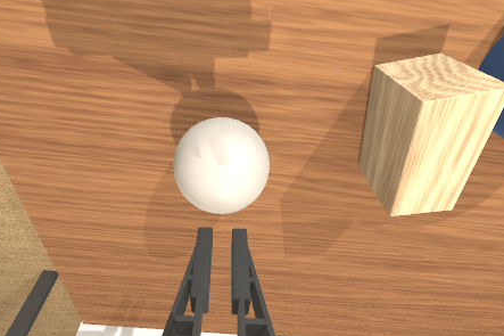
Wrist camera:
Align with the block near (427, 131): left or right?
right

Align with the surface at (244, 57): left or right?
right

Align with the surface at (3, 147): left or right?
left

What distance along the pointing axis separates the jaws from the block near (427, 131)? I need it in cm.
5.0 cm along the approach axis.

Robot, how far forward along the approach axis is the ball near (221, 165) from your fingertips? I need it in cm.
Looks like 4.5 cm.

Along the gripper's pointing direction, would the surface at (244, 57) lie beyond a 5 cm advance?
yes

